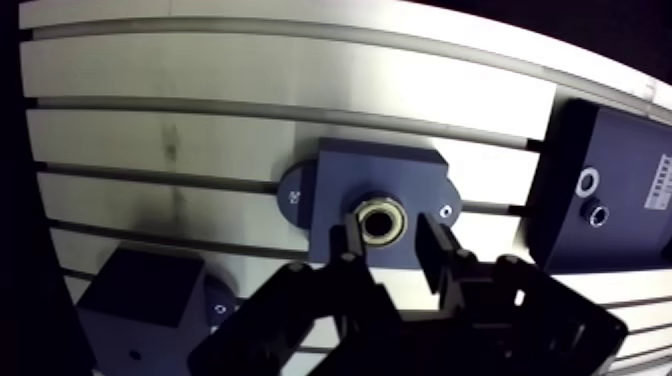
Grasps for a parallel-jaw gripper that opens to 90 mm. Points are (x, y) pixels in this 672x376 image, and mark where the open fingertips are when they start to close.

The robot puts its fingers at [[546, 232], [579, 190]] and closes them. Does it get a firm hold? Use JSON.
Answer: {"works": false, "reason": "misses"}

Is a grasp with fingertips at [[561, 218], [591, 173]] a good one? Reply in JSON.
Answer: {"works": false, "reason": "misses"}

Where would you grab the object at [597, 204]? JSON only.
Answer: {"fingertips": [[576, 229], [607, 188]]}

